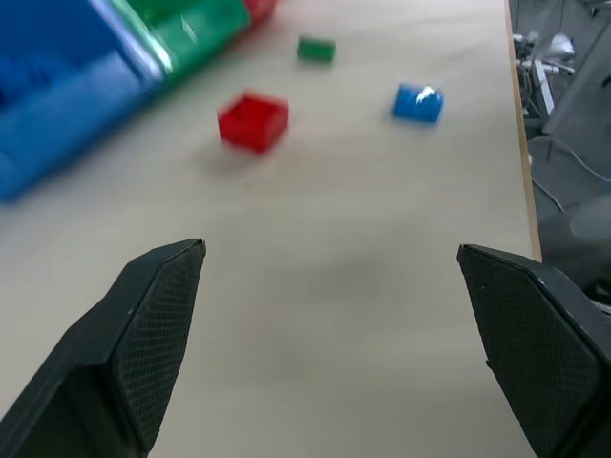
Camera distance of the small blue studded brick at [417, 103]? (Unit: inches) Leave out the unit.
9.7

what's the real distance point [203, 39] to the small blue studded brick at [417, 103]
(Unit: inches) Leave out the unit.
6.0

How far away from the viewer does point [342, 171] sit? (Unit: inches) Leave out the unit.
8.4

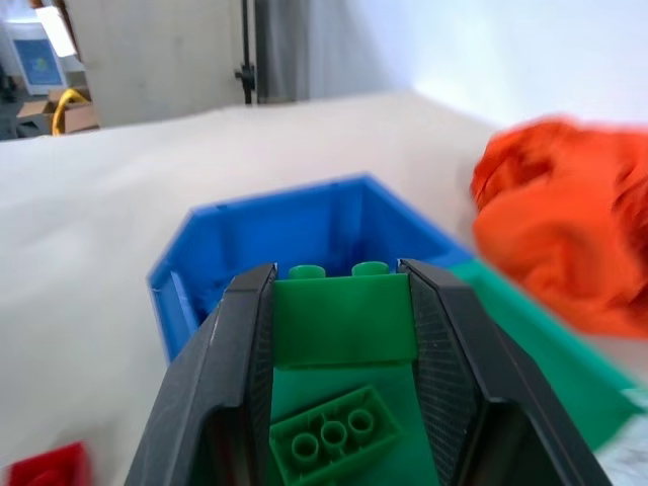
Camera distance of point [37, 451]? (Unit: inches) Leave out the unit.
8.5

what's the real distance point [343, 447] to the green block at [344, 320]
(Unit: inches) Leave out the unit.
4.8

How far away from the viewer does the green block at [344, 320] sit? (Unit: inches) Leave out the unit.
3.5

